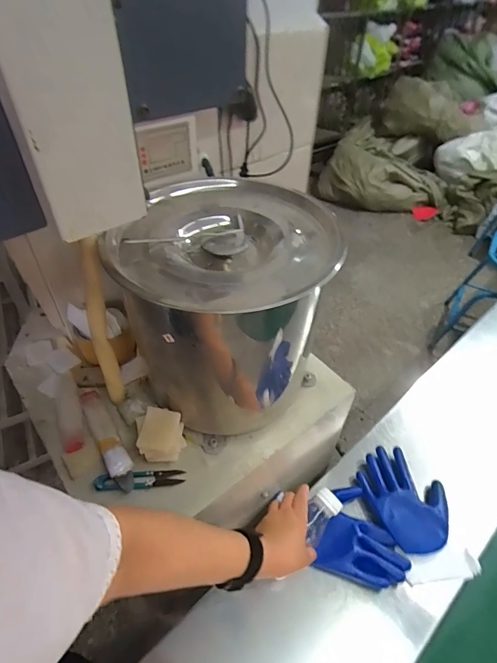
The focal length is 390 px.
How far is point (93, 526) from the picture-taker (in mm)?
305

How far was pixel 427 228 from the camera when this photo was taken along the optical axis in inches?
99.28

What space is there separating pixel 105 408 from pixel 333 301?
1.841 metres

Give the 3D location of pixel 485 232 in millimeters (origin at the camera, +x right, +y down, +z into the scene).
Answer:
(1389, -578, 2298)

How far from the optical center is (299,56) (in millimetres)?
980

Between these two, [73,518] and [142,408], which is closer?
[73,518]

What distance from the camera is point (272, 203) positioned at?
489 millimetres

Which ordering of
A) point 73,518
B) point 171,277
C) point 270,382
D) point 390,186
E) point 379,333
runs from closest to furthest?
point 73,518, point 171,277, point 270,382, point 379,333, point 390,186

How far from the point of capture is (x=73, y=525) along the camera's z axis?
0.933ft

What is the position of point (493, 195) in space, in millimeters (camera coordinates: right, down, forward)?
(1451, -803, 2323)

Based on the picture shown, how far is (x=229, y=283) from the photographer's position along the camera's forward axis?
1.245 feet

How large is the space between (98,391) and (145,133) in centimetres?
35.5

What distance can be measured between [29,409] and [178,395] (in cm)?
22.0

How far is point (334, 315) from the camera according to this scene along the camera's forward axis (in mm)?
2133

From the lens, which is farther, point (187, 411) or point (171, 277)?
point (187, 411)

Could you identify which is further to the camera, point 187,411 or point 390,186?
point 390,186

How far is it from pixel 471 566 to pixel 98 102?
72.9cm

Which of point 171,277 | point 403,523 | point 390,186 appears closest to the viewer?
point 171,277

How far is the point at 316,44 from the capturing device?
3.225 ft

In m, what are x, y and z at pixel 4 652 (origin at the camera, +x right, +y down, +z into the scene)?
(-0.117, 0.154, 0.188)

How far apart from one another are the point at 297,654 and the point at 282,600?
0.447 ft

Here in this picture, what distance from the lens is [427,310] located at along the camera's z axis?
6.563ft

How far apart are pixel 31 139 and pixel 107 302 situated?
0.407 metres
